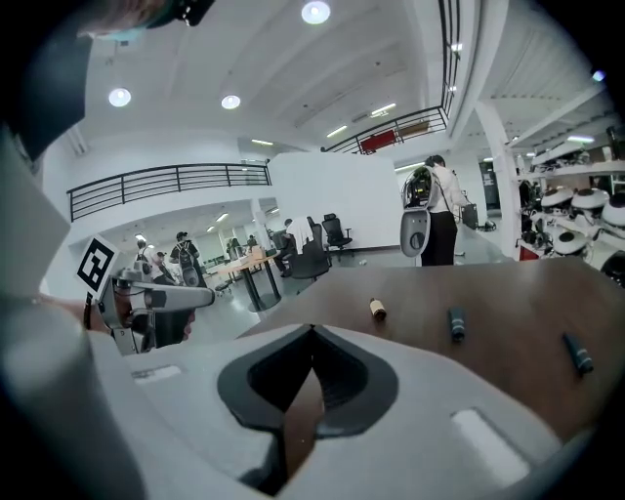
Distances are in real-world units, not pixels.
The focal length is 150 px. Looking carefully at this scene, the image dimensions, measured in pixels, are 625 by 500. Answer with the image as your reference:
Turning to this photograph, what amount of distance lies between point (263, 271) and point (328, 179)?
3.218 meters

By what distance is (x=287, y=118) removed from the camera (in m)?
5.008

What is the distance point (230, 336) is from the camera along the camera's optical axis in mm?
1527

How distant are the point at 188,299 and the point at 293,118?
7.697 m

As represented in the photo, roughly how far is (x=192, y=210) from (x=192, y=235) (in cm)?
225.3

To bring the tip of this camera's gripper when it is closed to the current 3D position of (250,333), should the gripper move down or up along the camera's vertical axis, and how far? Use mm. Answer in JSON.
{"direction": "down", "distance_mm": 195}

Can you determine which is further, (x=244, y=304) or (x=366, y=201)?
(x=366, y=201)

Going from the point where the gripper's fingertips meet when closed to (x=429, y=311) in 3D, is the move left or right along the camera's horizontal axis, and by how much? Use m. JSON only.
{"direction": "right", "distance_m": 0.294}

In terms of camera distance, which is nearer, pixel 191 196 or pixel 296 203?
pixel 191 196

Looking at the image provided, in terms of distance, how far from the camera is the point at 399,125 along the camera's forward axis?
10.999ft

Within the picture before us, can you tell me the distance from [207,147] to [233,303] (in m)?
4.668

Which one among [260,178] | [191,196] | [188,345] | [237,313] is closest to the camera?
[188,345]

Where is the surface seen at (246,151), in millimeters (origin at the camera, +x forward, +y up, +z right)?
(5311, 4295, -2897)

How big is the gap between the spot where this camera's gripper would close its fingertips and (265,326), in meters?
0.382

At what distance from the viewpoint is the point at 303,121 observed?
535.9 centimetres

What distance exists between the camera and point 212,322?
1.918m

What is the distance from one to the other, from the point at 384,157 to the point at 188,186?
494.5cm

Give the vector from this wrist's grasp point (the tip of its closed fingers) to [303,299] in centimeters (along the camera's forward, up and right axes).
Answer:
(43.0, -12.8, -3.2)

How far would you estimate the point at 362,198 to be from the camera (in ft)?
10.725

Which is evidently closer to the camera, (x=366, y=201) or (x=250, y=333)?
(x=250, y=333)

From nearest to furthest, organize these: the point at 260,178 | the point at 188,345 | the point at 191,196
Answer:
the point at 188,345
the point at 191,196
the point at 260,178

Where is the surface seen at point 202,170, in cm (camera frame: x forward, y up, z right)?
(324.2, 227.6, -312.4)

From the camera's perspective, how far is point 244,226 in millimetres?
5965

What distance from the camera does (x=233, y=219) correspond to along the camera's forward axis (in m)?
5.519

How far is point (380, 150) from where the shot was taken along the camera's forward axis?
382.1 centimetres

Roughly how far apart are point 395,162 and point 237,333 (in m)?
5.548

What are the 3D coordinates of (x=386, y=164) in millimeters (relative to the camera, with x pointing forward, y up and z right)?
(2760, 1905, 1592)
